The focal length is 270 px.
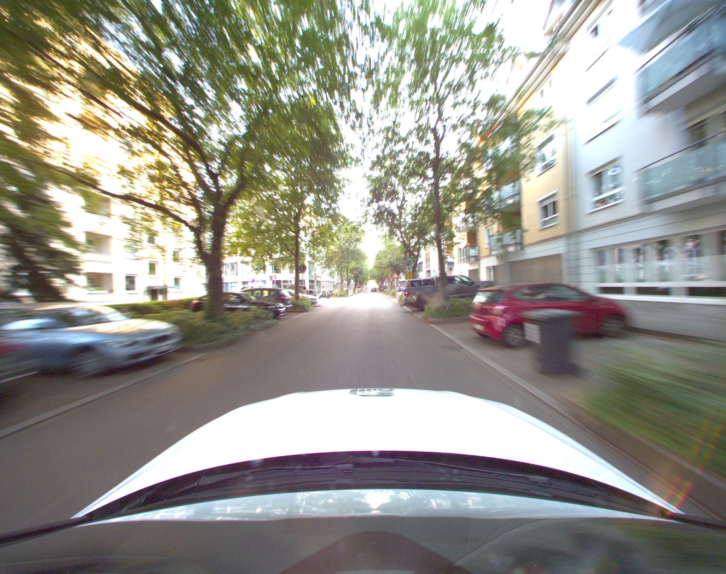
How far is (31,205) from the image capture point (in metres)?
10.9

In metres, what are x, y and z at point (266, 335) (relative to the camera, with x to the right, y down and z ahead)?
(-3.49, 1.71, 9.33)

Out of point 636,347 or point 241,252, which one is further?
point 241,252

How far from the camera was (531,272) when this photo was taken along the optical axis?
15816mm

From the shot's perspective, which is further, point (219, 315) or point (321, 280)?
point (321, 280)

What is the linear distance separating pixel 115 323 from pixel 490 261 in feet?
68.7

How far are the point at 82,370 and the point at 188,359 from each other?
1.77 meters

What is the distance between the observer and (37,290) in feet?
40.7

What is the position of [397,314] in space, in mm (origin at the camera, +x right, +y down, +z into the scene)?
(1594, 1571, 14765)

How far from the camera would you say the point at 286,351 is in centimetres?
684

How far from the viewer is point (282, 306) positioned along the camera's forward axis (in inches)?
564

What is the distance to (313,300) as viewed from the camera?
829 inches

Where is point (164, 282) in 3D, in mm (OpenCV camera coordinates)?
(-19173, -257, 25616)

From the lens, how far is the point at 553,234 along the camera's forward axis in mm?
13349

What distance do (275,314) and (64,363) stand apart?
283 inches

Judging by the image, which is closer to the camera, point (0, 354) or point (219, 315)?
point (0, 354)

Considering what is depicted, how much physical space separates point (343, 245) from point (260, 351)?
37.6m

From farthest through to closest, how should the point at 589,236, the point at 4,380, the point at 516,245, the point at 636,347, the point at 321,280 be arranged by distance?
the point at 321,280, the point at 516,245, the point at 589,236, the point at 4,380, the point at 636,347

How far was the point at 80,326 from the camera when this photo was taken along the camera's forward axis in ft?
18.0

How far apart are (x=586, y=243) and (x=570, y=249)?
87 cm

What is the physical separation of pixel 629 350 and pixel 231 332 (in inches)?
356

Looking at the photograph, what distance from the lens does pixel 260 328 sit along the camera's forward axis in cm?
1038

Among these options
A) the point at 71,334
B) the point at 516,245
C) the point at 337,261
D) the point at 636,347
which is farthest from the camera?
the point at 337,261
